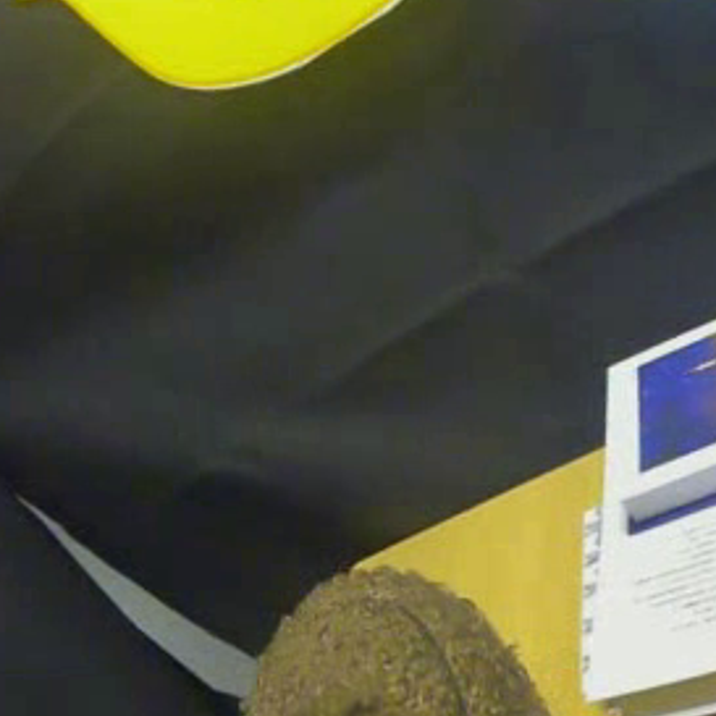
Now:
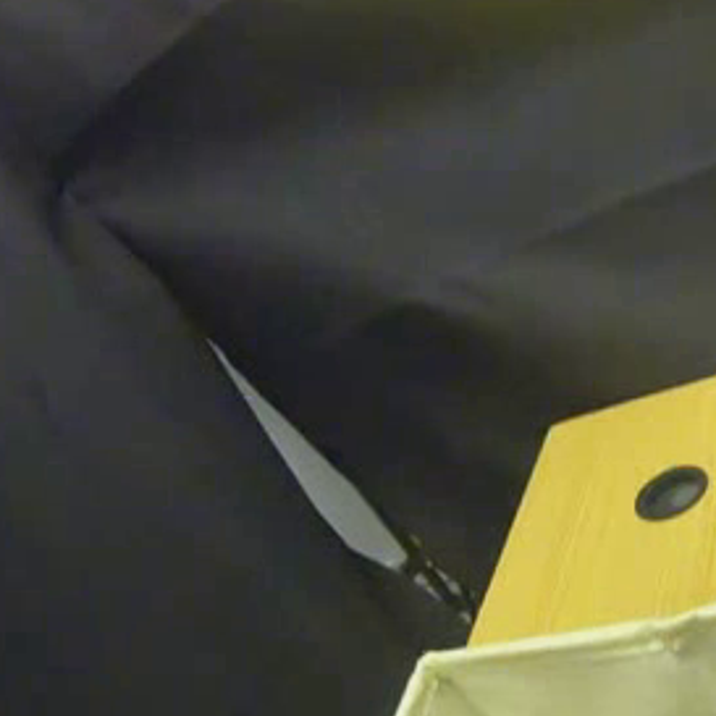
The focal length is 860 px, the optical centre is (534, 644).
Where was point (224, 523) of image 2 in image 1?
[86, 684]
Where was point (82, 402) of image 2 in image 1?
out of view
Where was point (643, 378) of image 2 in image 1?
[416, 517]
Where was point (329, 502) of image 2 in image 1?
[192, 656]
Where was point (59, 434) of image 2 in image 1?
out of view
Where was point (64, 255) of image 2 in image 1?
out of view
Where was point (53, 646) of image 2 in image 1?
out of view
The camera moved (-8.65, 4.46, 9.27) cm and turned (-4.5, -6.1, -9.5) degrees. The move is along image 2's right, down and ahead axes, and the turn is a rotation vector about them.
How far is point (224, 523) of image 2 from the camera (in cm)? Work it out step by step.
Match in image 1: (86, 684)
Lens distortion: too large to triangulate
Estimated depth ≈ 79.8 cm
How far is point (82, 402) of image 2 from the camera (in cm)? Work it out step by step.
Match in image 1: out of view, so can't triangulate
Estimated depth ≈ 68.6 cm
